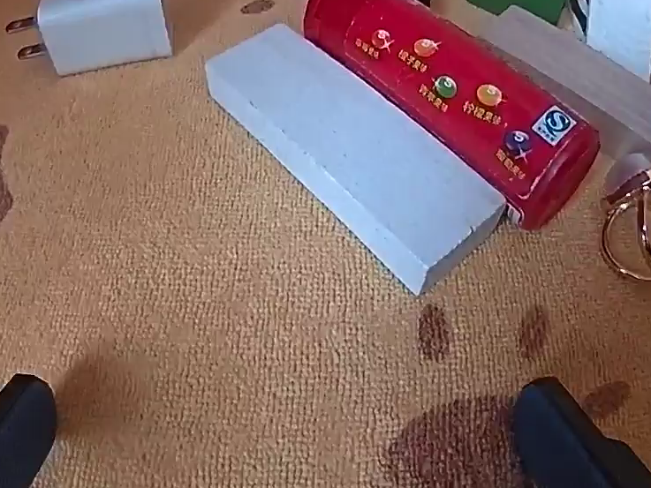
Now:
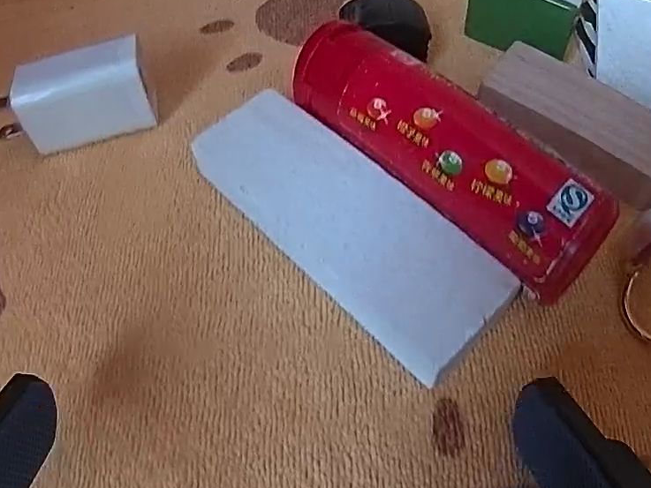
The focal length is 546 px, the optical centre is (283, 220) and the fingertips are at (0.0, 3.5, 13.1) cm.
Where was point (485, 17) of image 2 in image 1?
out of view
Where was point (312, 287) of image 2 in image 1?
[310, 198]
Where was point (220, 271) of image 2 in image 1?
[223, 180]
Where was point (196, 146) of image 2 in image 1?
[208, 67]
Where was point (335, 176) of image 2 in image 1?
[337, 98]
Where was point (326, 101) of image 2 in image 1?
[333, 34]
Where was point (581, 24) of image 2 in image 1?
out of view
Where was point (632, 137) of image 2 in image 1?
[617, 94]
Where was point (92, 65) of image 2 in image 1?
out of view
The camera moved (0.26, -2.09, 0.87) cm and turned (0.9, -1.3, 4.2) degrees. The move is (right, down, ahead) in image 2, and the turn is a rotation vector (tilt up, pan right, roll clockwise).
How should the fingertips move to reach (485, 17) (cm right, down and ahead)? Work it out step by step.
Same point in image 1: out of view, so can't triangulate
Estimated depth ~ 17.7 cm
Right of the camera ~ 7.3 cm
Down from the camera ~ -7.3 cm
From the fingertips = (right, down, depth) - fingertips = (7.3, -7.3, 17.7) - (0.0, 3.5, 13.1) = (7.3, -10.8, 4.6) cm
If I closed now, would that point be between the fingertips? no
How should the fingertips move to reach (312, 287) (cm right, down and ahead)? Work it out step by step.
Same point in image 1: (310, 198)
Lens distortion: small
Corrected for the turn = (310, 198) rotated by (-0.9, 1.3, -4.2) degrees = (321, 204)
Shift in y = 204 - 287 = -83 px
Pixels from centre = 204 - 220 = -16 px
Depth = (focal length * move down - pixels from centre * move ahead) / shift = (546 * (-2.09) - (-16) * 0.87) / (-83) = (-1141.14 - (-13.92)) / (-83) = -1127.22 / (-83) = 13.6 cm
Right of the camera = (x - centre x) * depth / focal length = (312 - 283) * 13.6 / 546 = 0.7 cm
Down from the camera = (y - centre y) * depth / focal length = (287 - 220) * 13.6 / 546 = 1.7 cm
From the fingertips = (right, down, depth) - fingertips = (0.7, 1.7, 13.6) - (0.0, 3.5, 13.1) = (0.7, -1.8, 0.5) cm
If I closed now, would that point be between the fingertips? maybe
